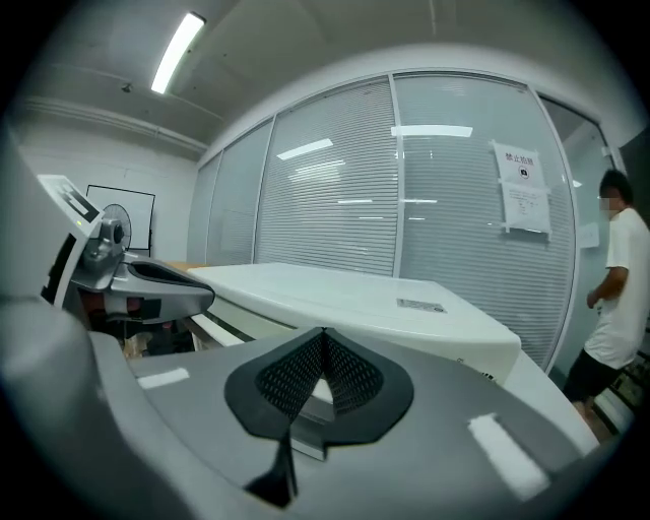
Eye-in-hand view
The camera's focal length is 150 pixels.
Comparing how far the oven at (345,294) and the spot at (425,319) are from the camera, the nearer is the spot at (425,319).
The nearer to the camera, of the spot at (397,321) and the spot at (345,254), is the spot at (397,321).
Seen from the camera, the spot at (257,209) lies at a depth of 1157 mm.
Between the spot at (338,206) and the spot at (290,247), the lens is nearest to the spot at (338,206).
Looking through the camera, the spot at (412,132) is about 631 mm away.
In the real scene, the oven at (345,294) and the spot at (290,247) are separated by 872 mm, point to point.
